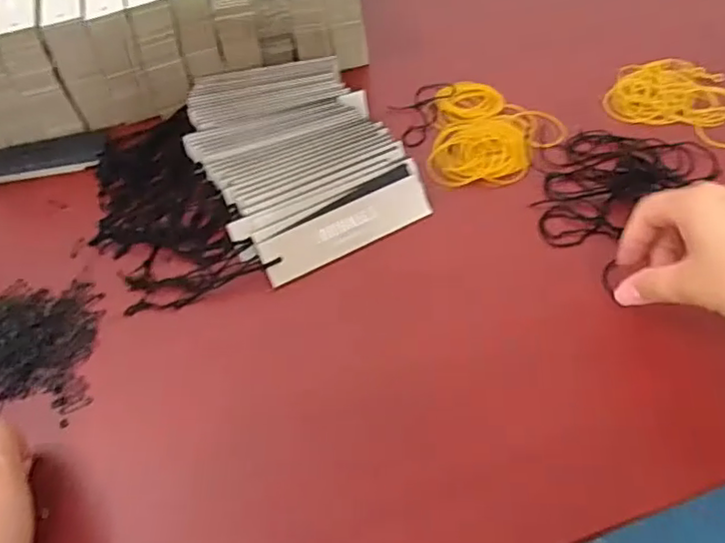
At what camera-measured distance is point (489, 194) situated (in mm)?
455

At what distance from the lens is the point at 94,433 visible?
37.0 cm

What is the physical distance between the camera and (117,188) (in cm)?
48.7

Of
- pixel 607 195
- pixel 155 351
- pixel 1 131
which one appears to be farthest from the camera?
pixel 1 131

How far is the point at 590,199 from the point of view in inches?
17.37

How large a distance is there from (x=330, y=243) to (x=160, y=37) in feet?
0.78

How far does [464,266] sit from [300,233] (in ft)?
0.39

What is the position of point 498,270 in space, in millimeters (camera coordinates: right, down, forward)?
(95, -3, 428)

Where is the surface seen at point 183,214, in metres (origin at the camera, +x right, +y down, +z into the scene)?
(-0.136, -0.045, 0.462)

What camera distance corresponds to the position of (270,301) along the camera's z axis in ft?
1.36

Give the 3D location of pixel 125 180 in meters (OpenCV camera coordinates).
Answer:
(-0.192, -0.076, 0.490)

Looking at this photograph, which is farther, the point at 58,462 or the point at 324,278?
the point at 324,278

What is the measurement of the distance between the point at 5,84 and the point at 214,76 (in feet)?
0.55

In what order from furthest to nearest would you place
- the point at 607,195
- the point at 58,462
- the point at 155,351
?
the point at 607,195 → the point at 155,351 → the point at 58,462

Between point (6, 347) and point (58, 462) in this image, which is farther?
point (6, 347)

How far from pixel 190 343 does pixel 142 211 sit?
0.13m

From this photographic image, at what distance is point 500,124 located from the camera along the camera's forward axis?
487mm

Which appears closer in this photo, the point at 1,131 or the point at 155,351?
the point at 155,351

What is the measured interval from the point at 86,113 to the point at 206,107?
11.2 centimetres

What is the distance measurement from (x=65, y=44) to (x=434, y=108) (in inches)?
12.15

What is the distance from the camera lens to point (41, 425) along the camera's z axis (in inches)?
14.57

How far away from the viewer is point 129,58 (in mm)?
493

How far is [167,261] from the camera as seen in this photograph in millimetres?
443
